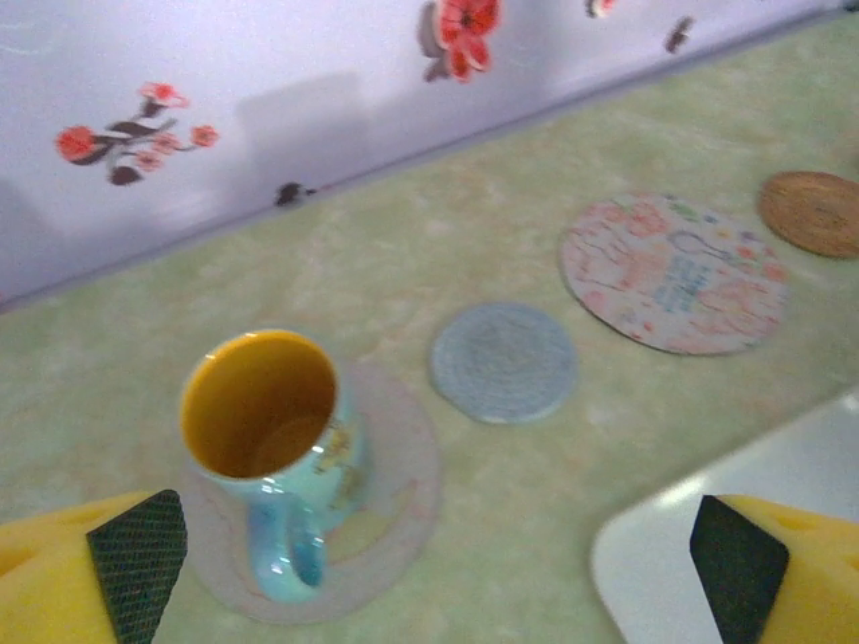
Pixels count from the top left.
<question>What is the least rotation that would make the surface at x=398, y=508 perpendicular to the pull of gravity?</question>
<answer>about 1 degree</answer>
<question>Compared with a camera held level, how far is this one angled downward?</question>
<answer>about 56 degrees</answer>
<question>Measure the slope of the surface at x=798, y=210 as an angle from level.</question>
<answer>about 1 degree</answer>
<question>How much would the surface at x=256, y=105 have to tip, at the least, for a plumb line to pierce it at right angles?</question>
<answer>about 89 degrees</answer>
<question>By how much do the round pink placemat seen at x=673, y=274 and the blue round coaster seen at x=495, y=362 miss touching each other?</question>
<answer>about 1.4 inches</answer>
